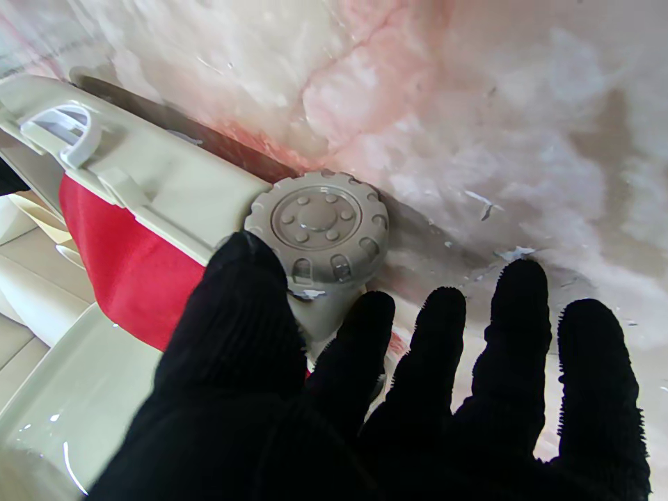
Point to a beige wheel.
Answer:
[318, 223]

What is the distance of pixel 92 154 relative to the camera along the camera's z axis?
0.173 metres

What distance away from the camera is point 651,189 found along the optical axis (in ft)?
0.310

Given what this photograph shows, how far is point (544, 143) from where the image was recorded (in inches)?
4.12

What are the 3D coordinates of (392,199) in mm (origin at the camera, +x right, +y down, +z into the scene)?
(25, -22, 160)

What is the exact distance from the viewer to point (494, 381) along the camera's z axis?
102 millimetres

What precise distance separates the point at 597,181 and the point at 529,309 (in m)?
0.041

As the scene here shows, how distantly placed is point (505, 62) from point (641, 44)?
29mm

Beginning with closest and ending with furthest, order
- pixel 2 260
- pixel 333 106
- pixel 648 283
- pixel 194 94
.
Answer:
pixel 648 283 < pixel 333 106 < pixel 194 94 < pixel 2 260

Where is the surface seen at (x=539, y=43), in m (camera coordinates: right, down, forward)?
(0.050, -0.050, 0.089)

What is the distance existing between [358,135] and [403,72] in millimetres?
34

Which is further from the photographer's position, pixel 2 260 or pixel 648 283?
pixel 2 260

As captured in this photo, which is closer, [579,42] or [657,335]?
[579,42]

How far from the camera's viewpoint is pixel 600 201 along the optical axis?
0.105 m

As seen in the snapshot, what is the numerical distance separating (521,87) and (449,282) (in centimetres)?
9.5

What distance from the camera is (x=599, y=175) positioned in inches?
3.96

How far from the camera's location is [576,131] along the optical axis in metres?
0.097

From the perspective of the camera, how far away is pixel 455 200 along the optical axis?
0.456ft
